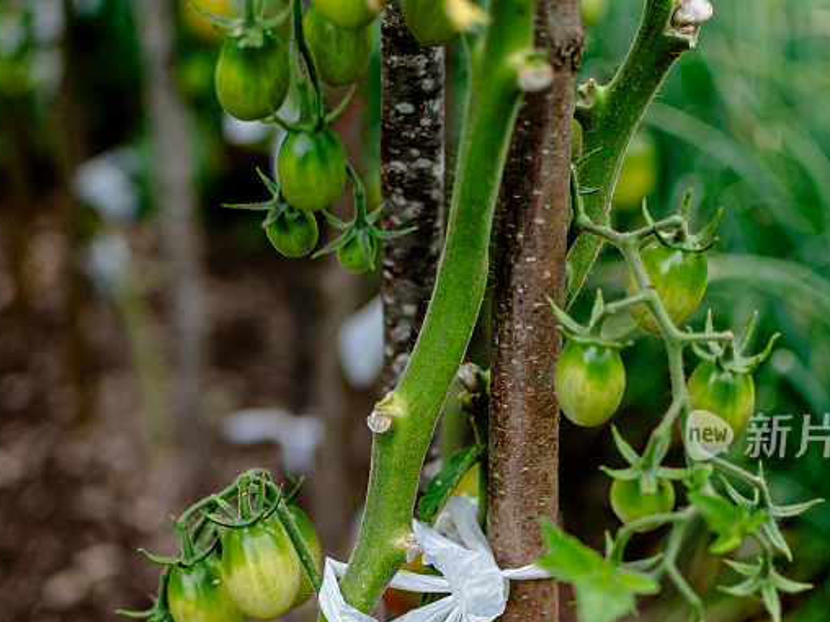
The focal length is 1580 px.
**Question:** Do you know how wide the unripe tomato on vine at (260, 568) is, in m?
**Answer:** 0.025m

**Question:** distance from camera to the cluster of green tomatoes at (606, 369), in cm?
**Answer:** I'd estimate 46.8cm.

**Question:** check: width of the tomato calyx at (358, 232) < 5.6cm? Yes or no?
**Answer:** Yes.

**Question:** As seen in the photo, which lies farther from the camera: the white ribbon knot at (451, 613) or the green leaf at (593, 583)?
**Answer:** The white ribbon knot, it's more distant.

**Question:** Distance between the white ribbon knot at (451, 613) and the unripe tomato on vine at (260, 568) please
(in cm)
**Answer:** Looks like 6.9cm.

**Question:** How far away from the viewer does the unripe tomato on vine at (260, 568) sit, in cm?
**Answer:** The unripe tomato on vine at (260, 568) sits about 50.5cm away.

